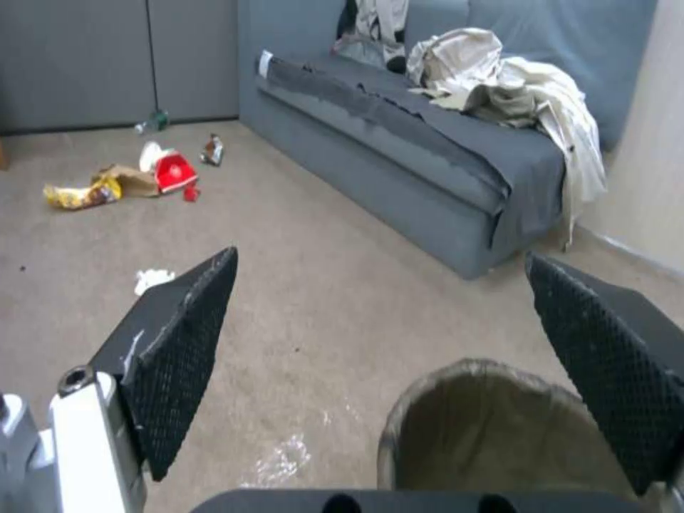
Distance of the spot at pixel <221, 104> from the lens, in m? 1.693
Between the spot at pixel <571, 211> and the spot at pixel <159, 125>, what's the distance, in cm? 159.8
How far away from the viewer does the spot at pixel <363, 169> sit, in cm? 116.8
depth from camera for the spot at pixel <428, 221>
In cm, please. 101.7
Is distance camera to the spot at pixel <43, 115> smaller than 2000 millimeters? yes
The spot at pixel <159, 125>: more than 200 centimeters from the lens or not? no
